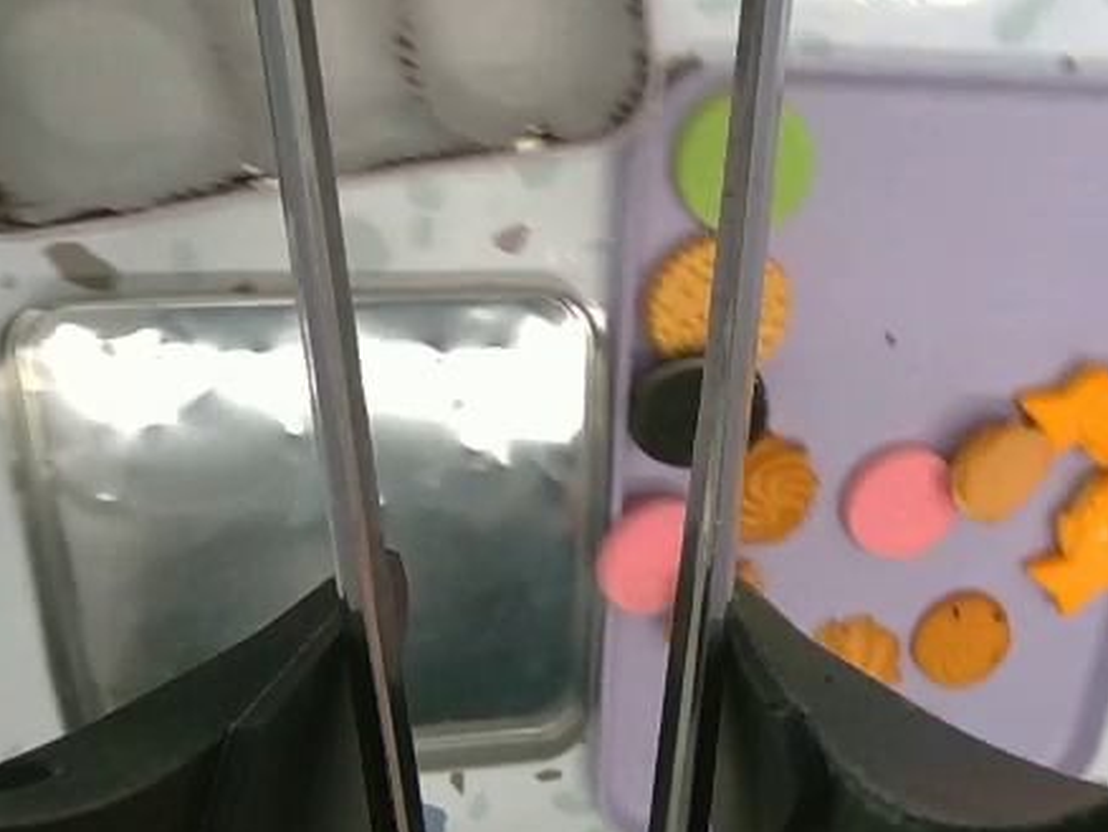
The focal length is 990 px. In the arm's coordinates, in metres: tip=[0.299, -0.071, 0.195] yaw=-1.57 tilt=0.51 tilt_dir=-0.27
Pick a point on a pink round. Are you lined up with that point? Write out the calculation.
Pink round: at (899, 512)
Going straight down, the gripper lands at: (480, 290)
Offset right in the picture ≈ 0.151 m
Offset up in the picture ≈ -0.085 m
Picture right, in the arm's axes = (cos(yaw), sin(yaw)) = (cos(-1.57), sin(-1.57)) = (0.001, -1.000)
Picture up, in the arm's axes = (-sin(yaw), cos(yaw)) = (1.000, 0.001)
Move = offset right * picture right + offset up * picture up = 0.151 * (0.001, -1.000) + (-0.085) * (1.000, 0.001) = (-0.085, -0.151) m
New position = tip + move = (0.299, -0.071) + (-0.085, -0.151) = (0.214, -0.222) m
Length of the move = sqrt((-0.085)^2 + (-0.151)^2) = 0.173 m
Lined up (within 0.02 m)? 0.173 >= 0.02, so no
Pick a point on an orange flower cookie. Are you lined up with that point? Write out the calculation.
Orange flower cookie: at (780, 481)
Going straight down, the gripper lands at: (480, 290)
Offset right in the picture ≈ 0.102 m
Offset up in the picture ≈ -0.067 m
Picture right, in the arm's axes = (cos(yaw), sin(yaw)) = (cos(-1.57), sin(-1.57)) = (0.001, -1.000)
Picture up, in the arm's axes = (-sin(yaw), cos(yaw)) = (1.000, 0.001)
Move = offset right * picture right + offset up * picture up = 0.102 * (0.001, -1.000) + (-0.067) * (1.000, 0.001) = (-0.067, -0.102) m
New position = tip + move = (0.299, -0.071) + (-0.067, -0.102) = (0.232, -0.173) m
Length of the move = sqrt((-0.067)^2 + (-0.102)^2) = 0.122 m
Lined up (within 0.02 m)? 0.122 >= 0.02, so no
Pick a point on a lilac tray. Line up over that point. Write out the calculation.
Lilac tray: at (1005, 228)
Going straight down, the gripper lands at: (480, 290)
Offset right in the picture ≈ 0.180 m
Offset up in the picture ≈ 0.018 m
Picture right, in the arm's axes = (cos(yaw), sin(yaw)) = (cos(-1.57), sin(-1.57)) = (0.001, -1.000)
Picture up, in the arm's axes = (-sin(yaw), cos(yaw)) = (1.000, 0.001)
Move = offset right * picture right + offset up * picture up = 0.180 * (0.001, -1.000) + 0.018 * (1.000, 0.001) = (0.018, -0.180) m
New position = tip + move = (0.299, -0.071) + (0.018, -0.180) = (0.317, -0.251) m
Length of the move = sqrt(0.018^2 + (-0.180)^2) = 0.181 m
Lined up already (within 0.02 m)? 0.181 >= 0.02, so no
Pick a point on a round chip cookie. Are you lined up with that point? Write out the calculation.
Round chip cookie: at (962, 638)
Going straight down, the gripper lands at: (480, 290)
Offset right in the picture ≈ 0.187 m
Offset up in the picture ≈ -0.144 m
Picture right, in the arm's axes = (cos(yaw), sin(yaw)) = (cos(-1.57), sin(-1.57)) = (0.001, -1.000)
Picture up, in the arm's axes = (-sin(yaw), cos(yaw)) = (1.000, 0.001)
Move = offset right * picture right + offset up * picture up = 0.187 * (0.001, -1.000) + (-0.144) * (1.000, 0.001) = (-0.144, -0.187) m
New position = tip + move = (0.299, -0.071) + (-0.144, -0.187) = (0.155, -0.258) m
Length of the move = sqrt((-0.144)^2 + (-0.187)^2) = 0.236 m
Lined up (within 0.02 m)? 0.236 >= 0.02, so no
